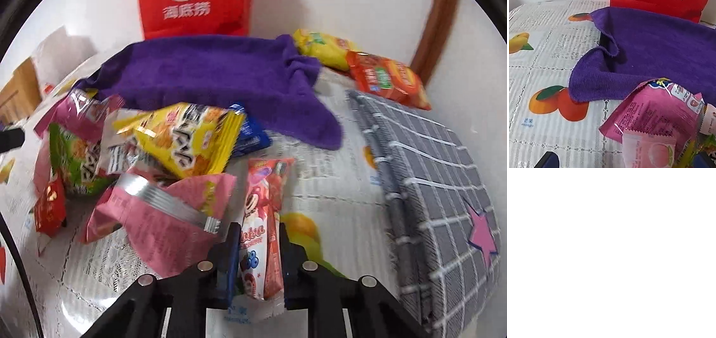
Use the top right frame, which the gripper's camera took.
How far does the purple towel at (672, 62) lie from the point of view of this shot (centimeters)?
28.1 cm
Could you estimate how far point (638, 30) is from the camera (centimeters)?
33.0 cm
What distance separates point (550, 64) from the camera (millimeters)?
254 mm
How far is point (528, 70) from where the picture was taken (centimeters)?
24.3 cm
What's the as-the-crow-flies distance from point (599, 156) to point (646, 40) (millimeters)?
235 mm
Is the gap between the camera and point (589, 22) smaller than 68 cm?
yes
